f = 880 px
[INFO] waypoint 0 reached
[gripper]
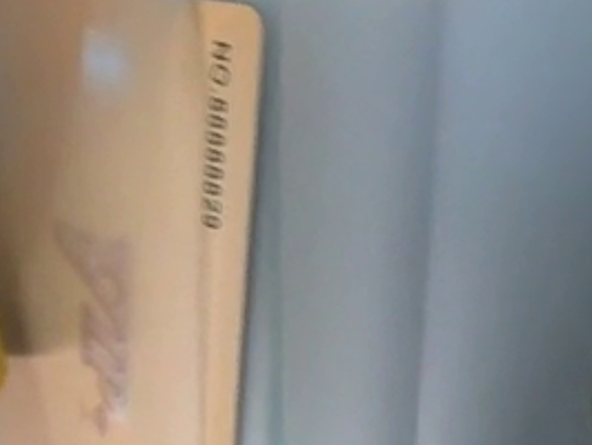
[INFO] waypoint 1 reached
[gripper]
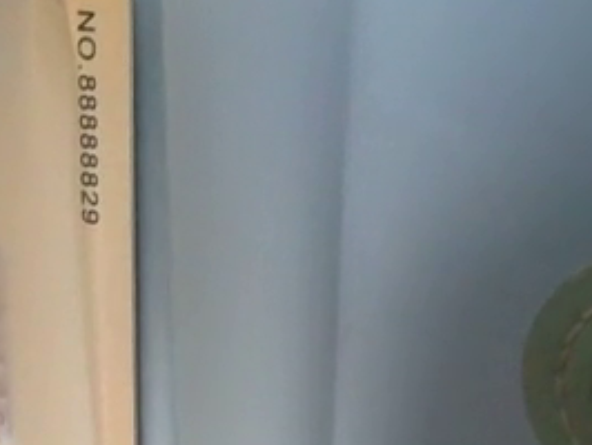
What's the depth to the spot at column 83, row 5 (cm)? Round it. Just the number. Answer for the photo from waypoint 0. 13
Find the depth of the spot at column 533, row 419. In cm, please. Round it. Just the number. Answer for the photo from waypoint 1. 8
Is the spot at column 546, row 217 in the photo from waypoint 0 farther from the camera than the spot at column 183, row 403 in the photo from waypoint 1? Nope.
